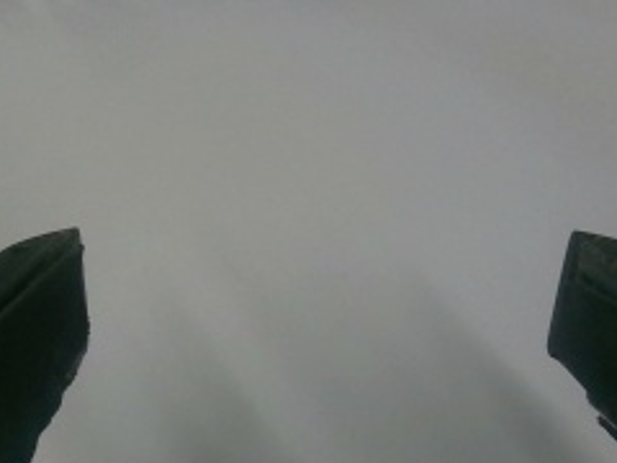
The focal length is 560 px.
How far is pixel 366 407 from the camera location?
0.17 meters

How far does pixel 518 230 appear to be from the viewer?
0.22 m

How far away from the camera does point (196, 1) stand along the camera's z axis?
327mm

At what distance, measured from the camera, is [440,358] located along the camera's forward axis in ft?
0.59

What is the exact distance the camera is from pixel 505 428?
0.549ft

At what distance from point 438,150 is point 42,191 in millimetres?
168

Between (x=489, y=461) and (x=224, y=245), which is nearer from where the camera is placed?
(x=489, y=461)

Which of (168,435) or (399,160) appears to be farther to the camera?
(399,160)

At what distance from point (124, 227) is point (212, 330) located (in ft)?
0.19

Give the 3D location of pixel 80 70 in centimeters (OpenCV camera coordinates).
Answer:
(-11.6, -8.2, 27.4)

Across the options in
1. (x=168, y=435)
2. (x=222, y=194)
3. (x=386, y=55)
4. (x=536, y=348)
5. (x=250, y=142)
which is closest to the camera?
(x=168, y=435)

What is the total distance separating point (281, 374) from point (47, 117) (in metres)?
0.17

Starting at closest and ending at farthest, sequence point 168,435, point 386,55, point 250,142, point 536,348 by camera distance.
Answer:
point 168,435
point 536,348
point 250,142
point 386,55

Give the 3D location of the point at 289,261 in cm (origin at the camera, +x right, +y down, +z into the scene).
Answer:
(-0.7, 1.1, 20.3)

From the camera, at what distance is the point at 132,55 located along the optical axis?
285mm

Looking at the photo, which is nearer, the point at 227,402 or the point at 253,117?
the point at 227,402

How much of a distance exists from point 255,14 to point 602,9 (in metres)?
0.20

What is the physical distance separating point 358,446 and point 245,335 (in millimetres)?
49

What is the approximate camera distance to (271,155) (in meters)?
0.24

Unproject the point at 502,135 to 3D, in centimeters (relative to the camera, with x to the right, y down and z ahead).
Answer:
(8.6, -4.3, 25.8)

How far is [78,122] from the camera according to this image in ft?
0.81

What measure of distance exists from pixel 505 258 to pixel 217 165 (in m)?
0.12

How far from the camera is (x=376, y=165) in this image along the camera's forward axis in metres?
0.24
